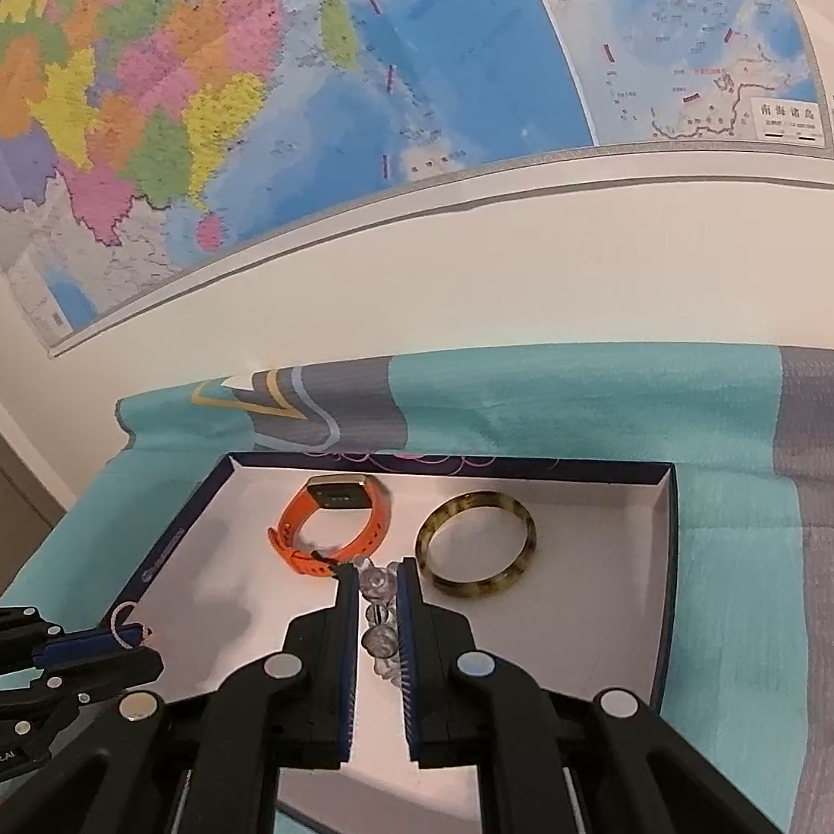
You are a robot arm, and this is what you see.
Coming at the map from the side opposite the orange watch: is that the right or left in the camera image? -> left
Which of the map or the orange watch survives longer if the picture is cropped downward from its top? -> the orange watch
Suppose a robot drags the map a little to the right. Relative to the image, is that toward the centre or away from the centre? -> toward the centre
